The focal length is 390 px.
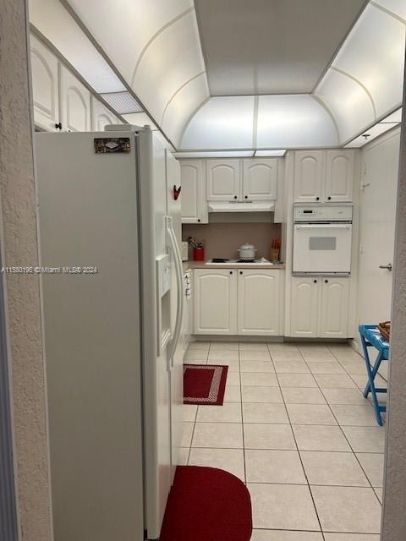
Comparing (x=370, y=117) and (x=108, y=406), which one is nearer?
(x=108, y=406)

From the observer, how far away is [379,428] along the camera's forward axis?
9.13ft

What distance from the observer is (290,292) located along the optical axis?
457 cm

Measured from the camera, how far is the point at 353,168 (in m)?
4.38

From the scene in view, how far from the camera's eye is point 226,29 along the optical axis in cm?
283

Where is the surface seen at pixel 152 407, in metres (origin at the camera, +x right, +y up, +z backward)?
(-0.20, -0.55, -1.58)

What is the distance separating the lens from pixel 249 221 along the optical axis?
516 centimetres

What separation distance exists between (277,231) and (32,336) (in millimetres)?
4603

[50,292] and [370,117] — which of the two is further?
[370,117]

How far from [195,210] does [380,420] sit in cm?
305

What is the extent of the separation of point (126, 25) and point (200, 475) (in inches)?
104

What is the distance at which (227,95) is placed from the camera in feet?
13.8

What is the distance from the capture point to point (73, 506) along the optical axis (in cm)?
162

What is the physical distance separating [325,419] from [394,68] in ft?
8.73

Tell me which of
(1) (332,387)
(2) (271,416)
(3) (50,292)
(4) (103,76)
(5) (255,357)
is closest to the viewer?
(3) (50,292)

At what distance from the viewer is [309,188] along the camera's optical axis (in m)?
4.44

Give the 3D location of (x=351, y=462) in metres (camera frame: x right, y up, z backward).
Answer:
(0.90, -1.17, -2.38)

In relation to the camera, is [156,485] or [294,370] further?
[294,370]

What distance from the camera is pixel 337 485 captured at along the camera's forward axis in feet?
7.13

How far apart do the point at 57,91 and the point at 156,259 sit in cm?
109

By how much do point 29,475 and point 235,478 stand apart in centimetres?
169

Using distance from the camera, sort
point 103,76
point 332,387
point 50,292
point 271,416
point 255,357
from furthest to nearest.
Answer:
point 255,357
point 332,387
point 271,416
point 103,76
point 50,292

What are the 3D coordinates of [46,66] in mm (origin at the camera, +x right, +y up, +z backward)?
(-741, 964, -1851)
